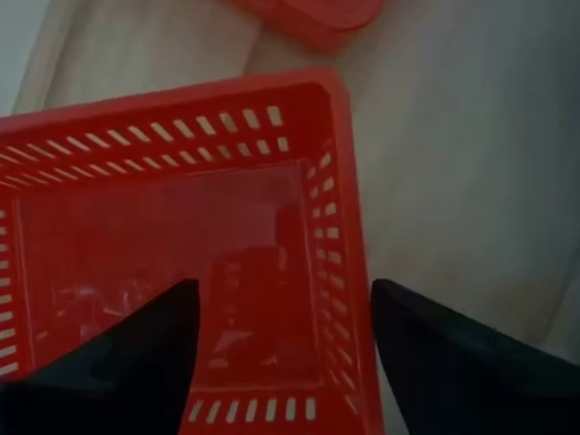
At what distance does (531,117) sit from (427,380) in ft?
0.49

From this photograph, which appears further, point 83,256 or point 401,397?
point 83,256

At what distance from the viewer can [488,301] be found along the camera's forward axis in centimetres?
18.5

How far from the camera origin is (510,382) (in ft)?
0.20

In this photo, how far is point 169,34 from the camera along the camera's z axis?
0.19 metres

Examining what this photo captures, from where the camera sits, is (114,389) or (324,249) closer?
(114,389)

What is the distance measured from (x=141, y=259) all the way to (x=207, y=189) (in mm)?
42

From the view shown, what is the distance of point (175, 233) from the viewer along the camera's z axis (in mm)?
180

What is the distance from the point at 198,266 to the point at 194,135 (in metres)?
0.06

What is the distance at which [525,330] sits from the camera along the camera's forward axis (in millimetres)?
184

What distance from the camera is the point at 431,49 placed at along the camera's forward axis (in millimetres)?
187

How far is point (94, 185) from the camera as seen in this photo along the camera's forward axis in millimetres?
178

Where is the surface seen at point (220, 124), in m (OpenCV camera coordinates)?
(-0.022, -0.029, 0.131)

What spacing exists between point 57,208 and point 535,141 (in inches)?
8.19

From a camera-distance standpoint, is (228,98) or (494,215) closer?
(228,98)

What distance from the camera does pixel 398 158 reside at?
186mm

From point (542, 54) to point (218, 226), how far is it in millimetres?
153

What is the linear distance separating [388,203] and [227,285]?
3.01 inches

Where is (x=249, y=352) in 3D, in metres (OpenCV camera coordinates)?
(-0.017, 0.057, 0.179)

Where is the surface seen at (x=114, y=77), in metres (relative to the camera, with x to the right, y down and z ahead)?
(-0.079, -0.063, 0.185)

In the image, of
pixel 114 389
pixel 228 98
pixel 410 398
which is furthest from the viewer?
pixel 228 98

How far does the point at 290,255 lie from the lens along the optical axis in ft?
0.58

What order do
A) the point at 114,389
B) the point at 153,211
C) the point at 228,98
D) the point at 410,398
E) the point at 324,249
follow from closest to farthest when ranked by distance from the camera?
the point at 114,389, the point at 410,398, the point at 228,98, the point at 324,249, the point at 153,211
